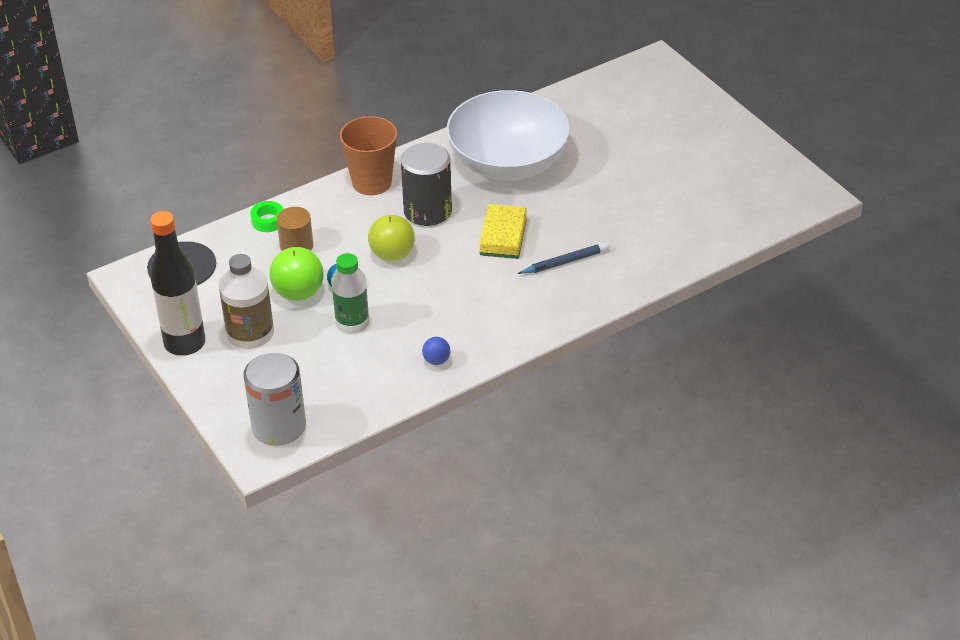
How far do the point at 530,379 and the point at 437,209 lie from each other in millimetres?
822

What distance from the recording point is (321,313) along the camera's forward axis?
8.357ft

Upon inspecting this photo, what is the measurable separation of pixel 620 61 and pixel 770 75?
1211mm

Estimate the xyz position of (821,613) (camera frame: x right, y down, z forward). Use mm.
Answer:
(583, 501, 3008)

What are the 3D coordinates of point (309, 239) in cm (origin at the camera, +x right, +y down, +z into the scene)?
(-25.4, -12.0, 262.8)

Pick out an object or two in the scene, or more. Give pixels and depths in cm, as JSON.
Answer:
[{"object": "sponge", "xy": [503, 231], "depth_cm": 263.0}, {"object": "can", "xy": [426, 184], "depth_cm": 261.6}]

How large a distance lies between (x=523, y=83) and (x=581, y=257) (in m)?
1.541

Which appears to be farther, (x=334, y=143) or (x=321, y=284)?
(x=334, y=143)

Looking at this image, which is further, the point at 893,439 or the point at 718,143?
the point at 893,439

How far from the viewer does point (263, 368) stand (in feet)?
7.601

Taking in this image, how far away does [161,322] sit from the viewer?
2.458 meters

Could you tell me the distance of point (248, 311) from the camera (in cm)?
244.7

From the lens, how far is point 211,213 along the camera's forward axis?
12.377 ft

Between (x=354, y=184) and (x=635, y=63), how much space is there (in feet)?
1.837

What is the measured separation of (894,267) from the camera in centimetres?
362.2

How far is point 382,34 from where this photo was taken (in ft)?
13.884

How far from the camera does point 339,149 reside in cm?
392.2

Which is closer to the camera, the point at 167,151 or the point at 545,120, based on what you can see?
the point at 545,120
